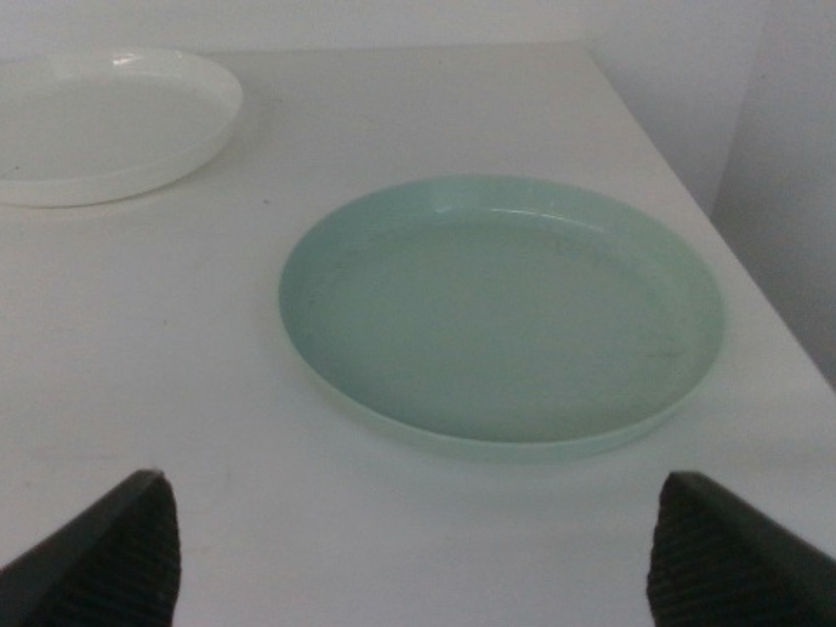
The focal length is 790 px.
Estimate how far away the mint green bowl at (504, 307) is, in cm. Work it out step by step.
Real span: about 18.2 cm
Opposite edges: (282, 283), (718, 345)
Span in pixels = sqrt((718 - 282)^2 + (345 - 283)^2) = 440 px
Distance from the camera = focal length * real span / span in pixels = 790 * 18.2 / 440 = 32.7 cm
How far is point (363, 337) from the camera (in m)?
0.335
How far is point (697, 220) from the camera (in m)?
0.407
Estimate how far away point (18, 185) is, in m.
0.411
